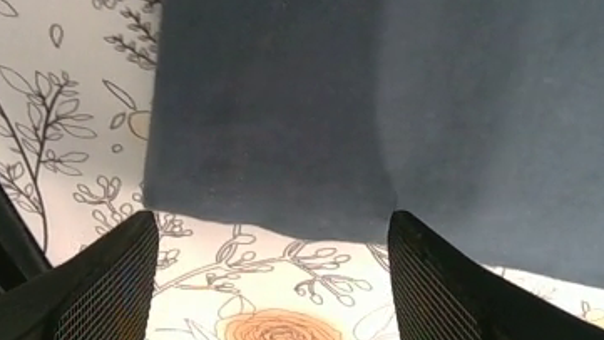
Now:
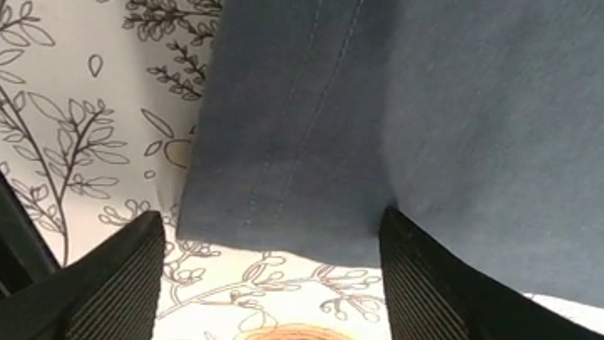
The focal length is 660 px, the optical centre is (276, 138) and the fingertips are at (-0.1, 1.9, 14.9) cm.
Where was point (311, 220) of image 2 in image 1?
[273, 189]
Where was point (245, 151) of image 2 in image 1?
[201, 118]
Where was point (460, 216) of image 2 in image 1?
[420, 184]
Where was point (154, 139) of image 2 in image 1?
[118, 111]
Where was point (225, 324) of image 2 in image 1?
[204, 309]
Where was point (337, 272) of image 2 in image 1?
[307, 250]
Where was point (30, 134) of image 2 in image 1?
[3, 109]
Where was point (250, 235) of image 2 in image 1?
[215, 205]
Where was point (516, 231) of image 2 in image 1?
[477, 199]
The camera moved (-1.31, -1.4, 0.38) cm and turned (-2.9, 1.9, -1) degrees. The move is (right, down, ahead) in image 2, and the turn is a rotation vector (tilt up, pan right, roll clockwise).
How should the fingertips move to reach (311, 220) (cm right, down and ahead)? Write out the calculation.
In image 1: (273, 189)
Lens distortion: small
With the camera's turn undone = (273, 189) rotated by (2.9, -1.9, 1) degrees = (251, 155)
Disparity in y = 155 − 220 = -65 px
Pixels from centre = 155 − 138 = 17 px
Depth = (focal length × move down − pixels from centre × move ahead) ÷ disparity = (660 × (-1.4) − 17 × 0.38) ÷ (-65) = (-924 − 6.46) ÷ (-65) = -930.46 ÷ (-65) = 14.3 cm
Right of the camera = (x − centre x) × depth ÷ focal length = (311 − 276) × 14.3 ÷ 660 = 0.8 cm
Down from the camera = (y − centre y) × depth ÷ focal length = (220 − 138) × 14.3 ÷ 660 = 1.8 cm
From the fingertips = (right, down, depth) − fingertips = (0.8, 1.8, 14.3) − (-0.1, 1.9, 14.9) = (0.9, -0.1, -0.6) cm
Between the fingers? yes
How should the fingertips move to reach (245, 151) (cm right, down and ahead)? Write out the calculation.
In image 1: (201, 118)
Lens distortion: small
With the camera's turn undone = (201, 118) rotated by (2.9, -1.9, 1) degrees = (179, 83)
Disparity in y = 83 − 151 = -68 px
Pixels from centre = 83 − 138 = -55 px
Depth = (focal length × move down − pixels from centre × move ahead) ÷ disparity = (660 × (-1.4) − (-55) × 0.38) ÷ (-68) = (-924 − (-20.9)) ÷ (-68) = -903.1 ÷ (-68) = 13.3 cm
Right of the camera = (x − centre x) × depth ÷ focal length = (245 − 276) × 13.3 ÷ 660 = -0.6 cm
Down from the camera = (y − centre y) × depth ÷ focal length = (151 − 138) × 13.3 ÷ 660 = 0.3 cm
From the fingertips = (right, down, depth) − fingertips = (-0.6, 0.3, 13.3) − (-0.1, 1.9, 14.9) = (-0.5, -1.6, -1.6) cm
Between the fingers? no
